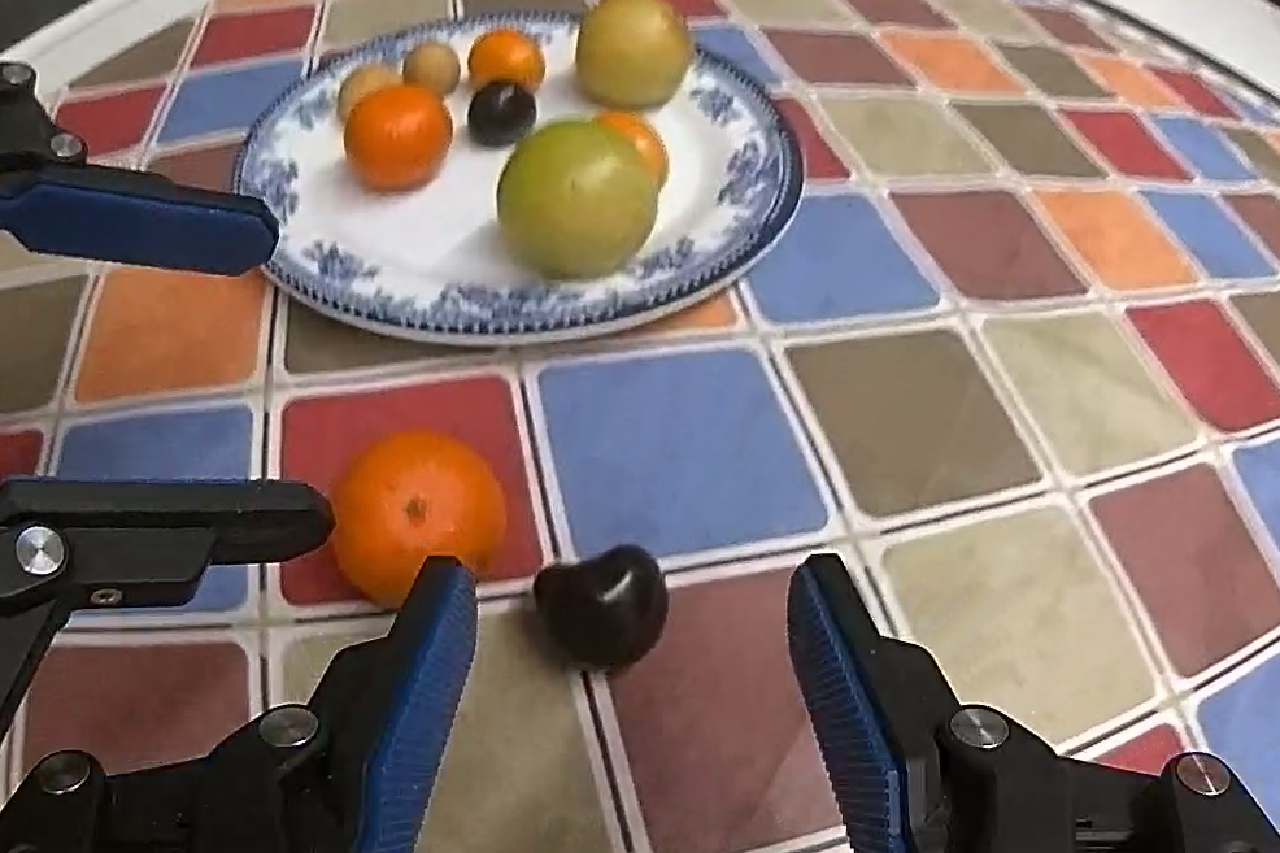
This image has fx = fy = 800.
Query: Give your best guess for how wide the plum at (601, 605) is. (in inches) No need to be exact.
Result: ~1 inch
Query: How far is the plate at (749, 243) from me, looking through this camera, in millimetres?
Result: ~257 millimetres
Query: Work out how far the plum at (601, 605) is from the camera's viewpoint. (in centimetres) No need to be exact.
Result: ~16 centimetres
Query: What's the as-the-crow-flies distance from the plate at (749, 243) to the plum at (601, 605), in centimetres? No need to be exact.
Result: ~14 centimetres
